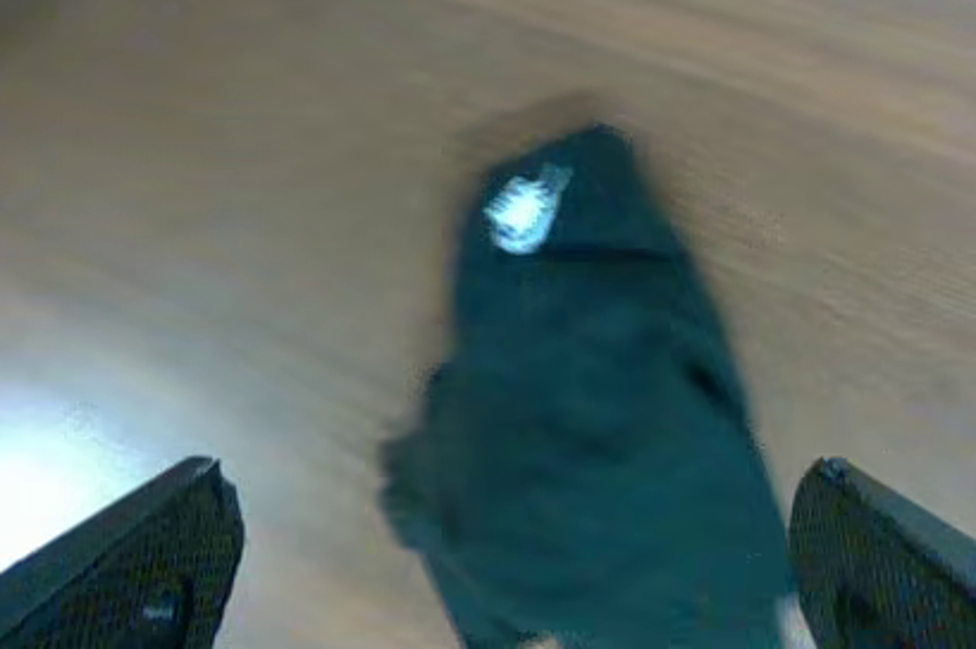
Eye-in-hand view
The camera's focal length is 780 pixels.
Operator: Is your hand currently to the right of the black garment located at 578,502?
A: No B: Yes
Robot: A
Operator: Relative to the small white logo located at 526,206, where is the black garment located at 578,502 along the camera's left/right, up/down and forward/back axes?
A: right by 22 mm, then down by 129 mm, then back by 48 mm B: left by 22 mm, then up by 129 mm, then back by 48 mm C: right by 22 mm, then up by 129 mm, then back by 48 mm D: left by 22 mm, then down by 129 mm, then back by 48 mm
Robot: A
